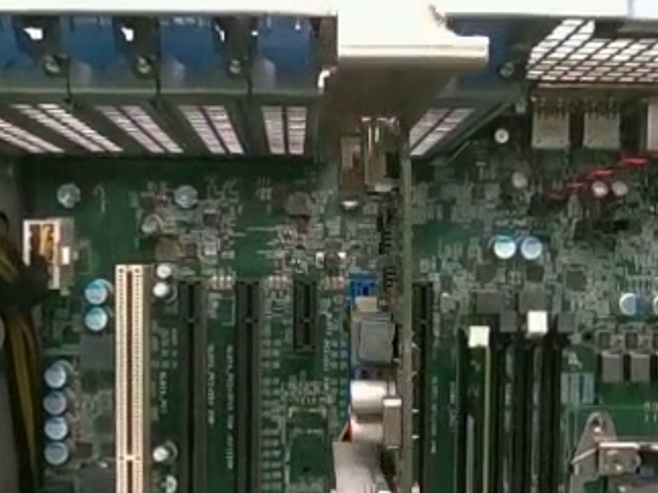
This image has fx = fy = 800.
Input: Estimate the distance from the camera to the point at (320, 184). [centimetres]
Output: It's roughly 29.2 cm from the lens.
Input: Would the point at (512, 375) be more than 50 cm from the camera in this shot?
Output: Nope
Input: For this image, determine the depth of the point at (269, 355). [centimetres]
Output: Its depth is about 28.9 cm.
